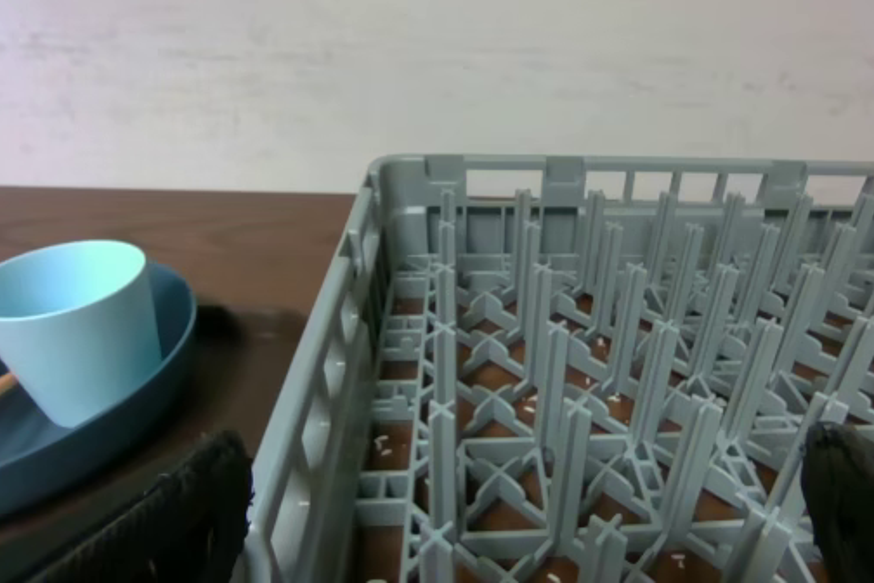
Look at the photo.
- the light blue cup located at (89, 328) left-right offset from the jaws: Left: 20.6 cm
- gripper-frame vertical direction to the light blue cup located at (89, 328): Down
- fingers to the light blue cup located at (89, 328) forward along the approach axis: 15.9 cm
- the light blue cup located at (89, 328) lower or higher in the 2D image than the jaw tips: Higher
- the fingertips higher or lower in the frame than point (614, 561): Higher
